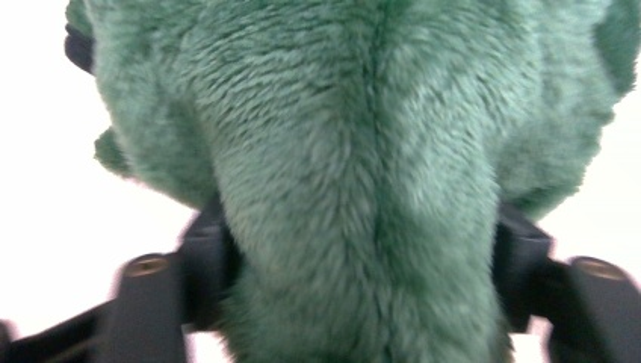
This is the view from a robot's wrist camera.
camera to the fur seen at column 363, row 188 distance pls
6.2 centimetres
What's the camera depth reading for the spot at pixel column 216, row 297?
7.3 centimetres
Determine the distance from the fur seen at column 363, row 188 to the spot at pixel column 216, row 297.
4.1 centimetres
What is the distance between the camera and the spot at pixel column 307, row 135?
6.3 centimetres
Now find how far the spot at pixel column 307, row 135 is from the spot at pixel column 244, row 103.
1.5 centimetres
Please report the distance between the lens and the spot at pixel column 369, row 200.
6.2 centimetres
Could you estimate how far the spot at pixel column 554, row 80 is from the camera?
7.3 centimetres
